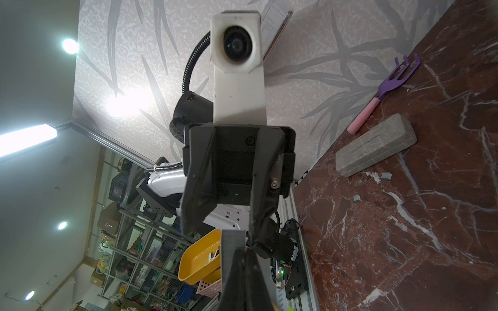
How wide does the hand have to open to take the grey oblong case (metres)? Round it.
approx. 0.07 metres
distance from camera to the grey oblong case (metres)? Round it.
approx. 0.37 metres
